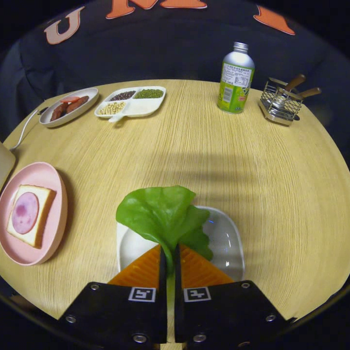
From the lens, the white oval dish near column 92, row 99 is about 14 inches away.
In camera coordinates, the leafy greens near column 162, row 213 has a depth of 6 inches.
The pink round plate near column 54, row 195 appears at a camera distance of 8 inches.
